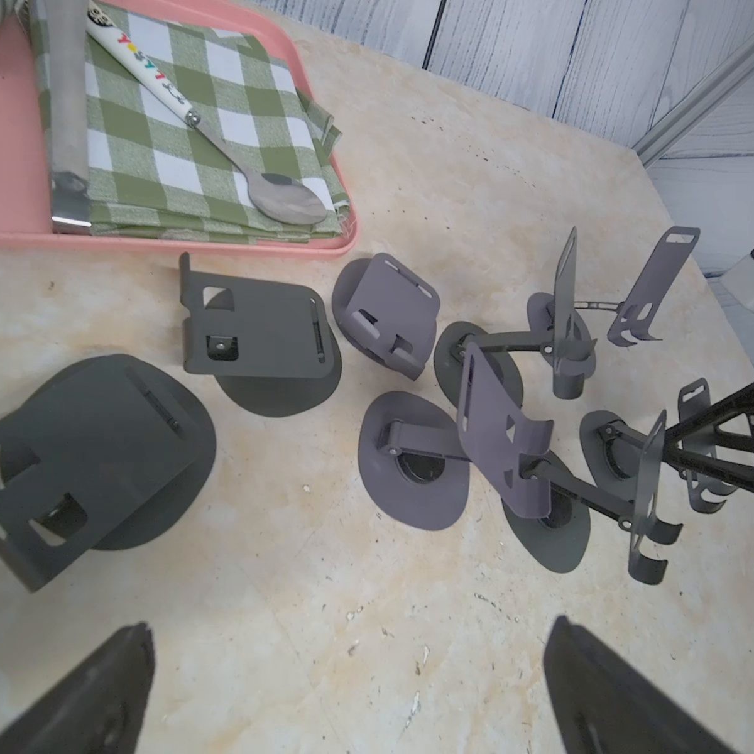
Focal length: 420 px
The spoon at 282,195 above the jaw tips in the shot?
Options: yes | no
yes
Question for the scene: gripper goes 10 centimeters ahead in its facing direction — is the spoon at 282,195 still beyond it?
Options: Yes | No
Yes
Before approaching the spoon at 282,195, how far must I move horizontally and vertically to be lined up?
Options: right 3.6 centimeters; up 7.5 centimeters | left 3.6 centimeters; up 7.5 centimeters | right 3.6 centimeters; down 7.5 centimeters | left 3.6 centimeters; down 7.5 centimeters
left 3.6 centimeters; up 7.5 centimeters
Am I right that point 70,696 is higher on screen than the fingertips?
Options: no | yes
no
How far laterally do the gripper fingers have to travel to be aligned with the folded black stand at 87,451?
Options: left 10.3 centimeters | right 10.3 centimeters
left 10.3 centimeters
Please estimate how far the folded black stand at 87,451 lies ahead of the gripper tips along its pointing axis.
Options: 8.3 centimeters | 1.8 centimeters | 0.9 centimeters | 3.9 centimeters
8.3 centimeters
